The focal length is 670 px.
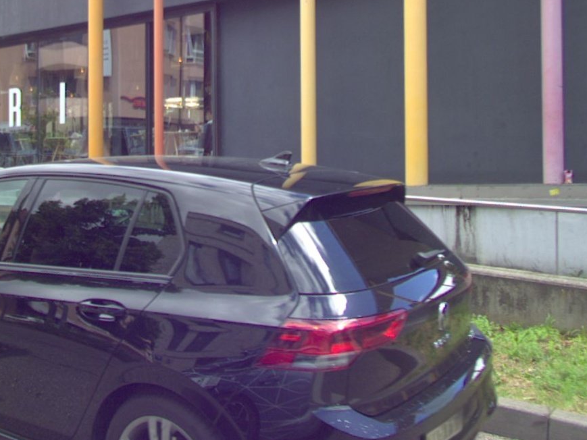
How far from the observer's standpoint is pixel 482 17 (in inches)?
388

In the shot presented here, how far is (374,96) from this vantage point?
10.6 metres

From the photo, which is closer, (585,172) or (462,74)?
(585,172)

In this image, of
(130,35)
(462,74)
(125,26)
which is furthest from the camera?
(130,35)

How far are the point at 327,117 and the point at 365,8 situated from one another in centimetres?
172

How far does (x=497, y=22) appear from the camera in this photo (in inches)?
385

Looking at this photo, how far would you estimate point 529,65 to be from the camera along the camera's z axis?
9.68 meters

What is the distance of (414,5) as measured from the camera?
33.4 feet

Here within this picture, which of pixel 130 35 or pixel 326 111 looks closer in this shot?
pixel 326 111

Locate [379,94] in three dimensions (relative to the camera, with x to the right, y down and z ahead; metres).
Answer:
(1.26, -1.86, 10.58)

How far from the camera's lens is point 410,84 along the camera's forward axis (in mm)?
10351

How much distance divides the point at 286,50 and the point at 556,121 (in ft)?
13.7

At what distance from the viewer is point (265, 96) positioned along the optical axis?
37.4 ft

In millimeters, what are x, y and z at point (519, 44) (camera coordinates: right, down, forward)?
(2945, -2309, 9649)

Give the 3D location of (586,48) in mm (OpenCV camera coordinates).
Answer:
(3642, -2152, 9352)

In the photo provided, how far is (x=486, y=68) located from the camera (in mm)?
9862

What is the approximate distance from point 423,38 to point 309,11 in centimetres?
187

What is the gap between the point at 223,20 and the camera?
11.6 metres

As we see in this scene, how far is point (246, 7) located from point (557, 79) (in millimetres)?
5026

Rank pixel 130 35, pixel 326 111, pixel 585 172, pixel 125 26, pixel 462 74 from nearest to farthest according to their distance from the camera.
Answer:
pixel 585 172
pixel 462 74
pixel 326 111
pixel 125 26
pixel 130 35

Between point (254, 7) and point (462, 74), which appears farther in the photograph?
point (254, 7)

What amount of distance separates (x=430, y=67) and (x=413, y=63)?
0.86 feet

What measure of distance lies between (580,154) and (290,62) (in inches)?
171
